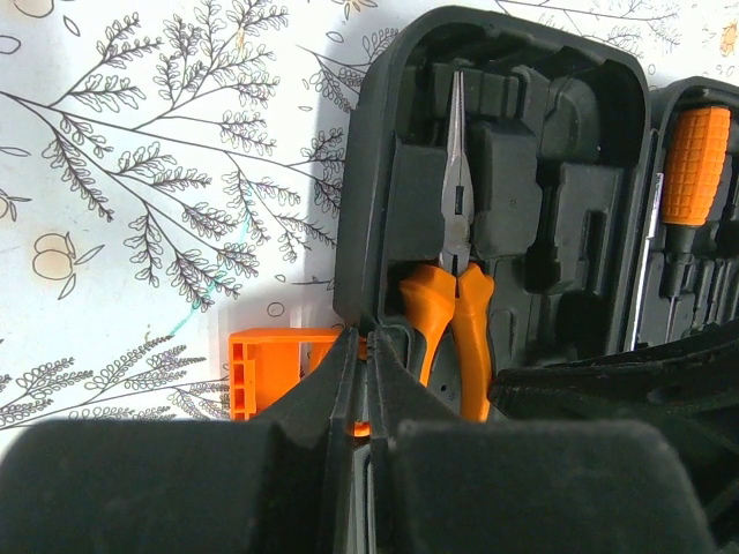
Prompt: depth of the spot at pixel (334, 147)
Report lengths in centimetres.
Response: It's roughly 16.3 centimetres from the lens.

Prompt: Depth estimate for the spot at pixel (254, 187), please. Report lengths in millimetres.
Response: Estimated at 152 millimetres.

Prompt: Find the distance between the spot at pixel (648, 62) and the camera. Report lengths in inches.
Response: It's roughly 9.6 inches from the lens.

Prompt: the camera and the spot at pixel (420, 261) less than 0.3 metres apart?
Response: yes

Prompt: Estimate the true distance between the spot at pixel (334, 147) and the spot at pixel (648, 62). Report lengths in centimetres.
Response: Straight line: 19.8 centimetres.

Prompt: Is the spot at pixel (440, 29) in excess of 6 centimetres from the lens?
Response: yes

